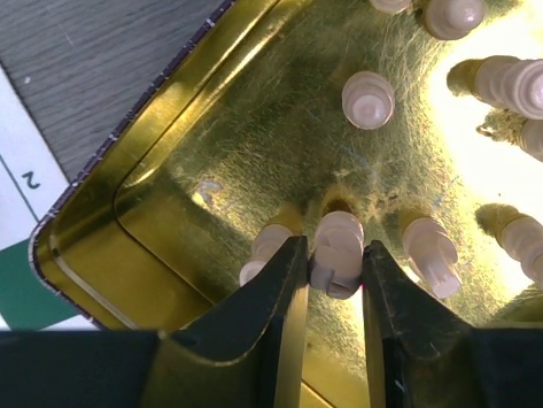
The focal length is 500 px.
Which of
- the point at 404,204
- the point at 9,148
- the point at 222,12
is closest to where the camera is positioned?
the point at 222,12

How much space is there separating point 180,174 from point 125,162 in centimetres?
2.5

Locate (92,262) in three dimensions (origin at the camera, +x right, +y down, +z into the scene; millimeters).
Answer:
(-57, 19, 172)

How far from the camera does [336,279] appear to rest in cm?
13.7

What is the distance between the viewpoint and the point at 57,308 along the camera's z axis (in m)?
0.22

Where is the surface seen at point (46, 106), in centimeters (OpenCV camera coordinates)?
(-8.2, -3.6, 19.6)

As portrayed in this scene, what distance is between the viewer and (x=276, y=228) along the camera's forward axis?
0.616 ft

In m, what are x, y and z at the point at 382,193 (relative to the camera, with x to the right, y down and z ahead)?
(0.042, -0.004, 0.181)

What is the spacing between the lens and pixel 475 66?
162 mm

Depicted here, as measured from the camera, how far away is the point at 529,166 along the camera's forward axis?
0.17m

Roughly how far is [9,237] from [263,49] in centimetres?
12.7

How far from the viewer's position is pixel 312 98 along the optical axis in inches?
6.90

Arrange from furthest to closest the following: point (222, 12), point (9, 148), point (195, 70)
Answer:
point (9, 148)
point (195, 70)
point (222, 12)

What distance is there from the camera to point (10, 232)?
0.698 ft

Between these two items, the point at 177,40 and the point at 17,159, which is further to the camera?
the point at 17,159

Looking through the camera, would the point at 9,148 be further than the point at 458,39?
Yes

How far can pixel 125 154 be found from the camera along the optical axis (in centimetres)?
16.3

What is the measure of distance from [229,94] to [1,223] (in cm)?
10.7

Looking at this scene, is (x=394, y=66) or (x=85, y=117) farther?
(x=85, y=117)

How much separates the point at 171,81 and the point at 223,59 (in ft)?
0.14

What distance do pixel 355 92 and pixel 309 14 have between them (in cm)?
4.6

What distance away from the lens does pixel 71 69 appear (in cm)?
19.0

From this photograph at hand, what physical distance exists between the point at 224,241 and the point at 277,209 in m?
0.03
